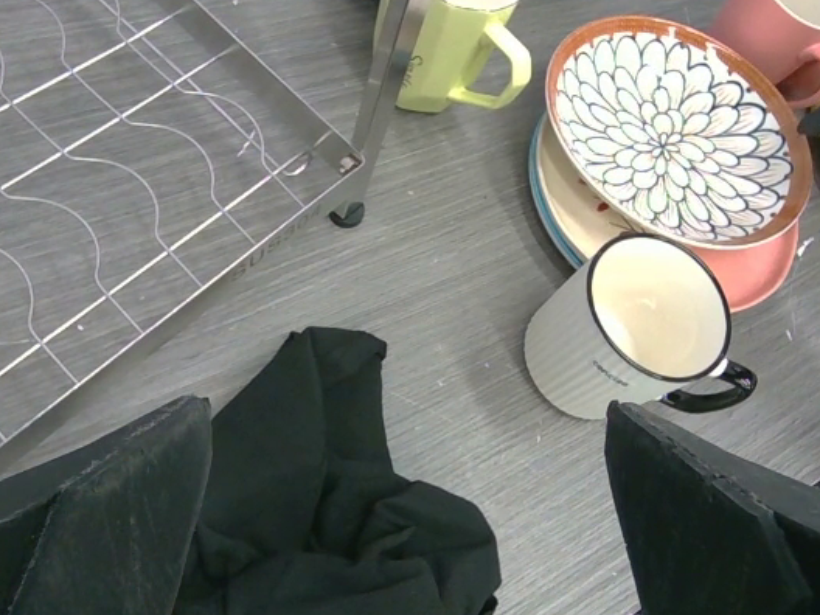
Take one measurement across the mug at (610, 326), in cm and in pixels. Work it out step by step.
Actual size: about 11.6 cm
Edges: (527, 332), (728, 319)
Size in pixels = sqrt((728 - 527)^2 + (332 - 319)^2) = 201 px
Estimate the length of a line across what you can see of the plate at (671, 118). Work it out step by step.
Actual size: about 20.4 cm
Edges: (561, 47), (796, 219)
Size in pixels = sqrt((796 - 561)^2 + (219 - 47)^2) = 291 px
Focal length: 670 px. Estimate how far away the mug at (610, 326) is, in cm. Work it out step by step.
Distance = focal length * actual size / size in pixels = 670 * 11.6 / 201 = 38.7 cm
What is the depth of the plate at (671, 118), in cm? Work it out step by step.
Distance = focal length * actual size / size in pixels = 670 * 20.4 / 291 = 47.0 cm
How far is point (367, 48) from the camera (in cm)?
49.9
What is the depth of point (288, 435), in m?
0.33
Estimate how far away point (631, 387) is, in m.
0.36
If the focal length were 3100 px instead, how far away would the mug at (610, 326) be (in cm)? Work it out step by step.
Distance = focal length * actual size / size in pixels = 3100 * 11.6 / 201 = 178.9 cm
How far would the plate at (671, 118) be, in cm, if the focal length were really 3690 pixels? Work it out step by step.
Distance = focal length * actual size / size in pixels = 3690 * 20.4 / 291 = 258.7 cm
